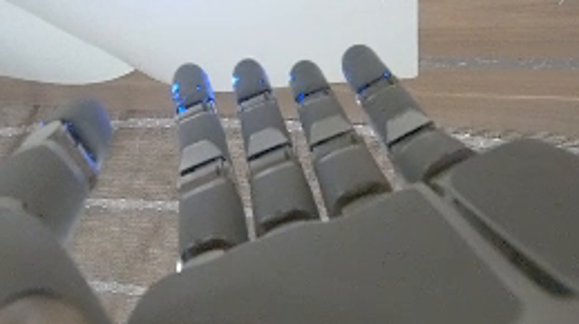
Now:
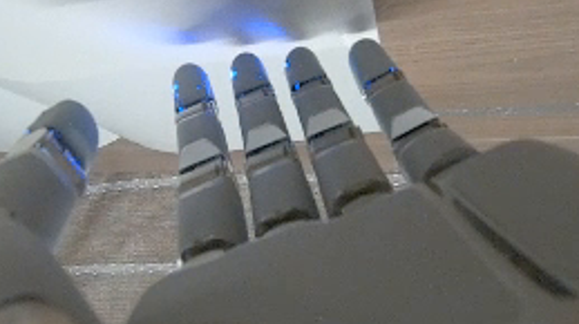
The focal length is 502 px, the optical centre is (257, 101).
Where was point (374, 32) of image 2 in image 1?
out of view
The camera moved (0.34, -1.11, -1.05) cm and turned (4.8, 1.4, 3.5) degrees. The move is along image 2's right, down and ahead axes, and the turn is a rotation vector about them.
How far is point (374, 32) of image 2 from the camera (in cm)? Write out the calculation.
Same point in image 1: out of view, so can't triangulate
Depth ≈ 20.6 cm
